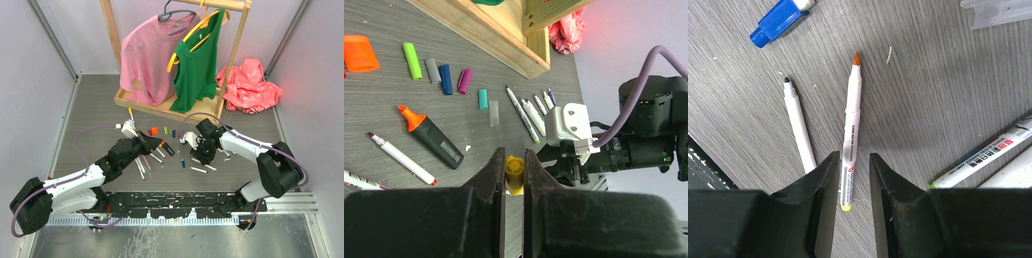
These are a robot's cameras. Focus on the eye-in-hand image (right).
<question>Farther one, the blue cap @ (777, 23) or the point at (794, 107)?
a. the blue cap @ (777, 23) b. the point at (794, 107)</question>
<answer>b</answer>
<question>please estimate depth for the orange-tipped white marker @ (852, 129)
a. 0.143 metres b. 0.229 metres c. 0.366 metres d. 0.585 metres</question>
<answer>a</answer>
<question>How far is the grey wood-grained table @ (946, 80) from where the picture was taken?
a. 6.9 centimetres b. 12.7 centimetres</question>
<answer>b</answer>
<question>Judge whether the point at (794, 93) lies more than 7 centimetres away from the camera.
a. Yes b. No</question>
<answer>a</answer>
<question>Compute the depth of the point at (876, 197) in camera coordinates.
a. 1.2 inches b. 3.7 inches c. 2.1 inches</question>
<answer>b</answer>
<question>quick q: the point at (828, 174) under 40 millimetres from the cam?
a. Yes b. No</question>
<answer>b</answer>
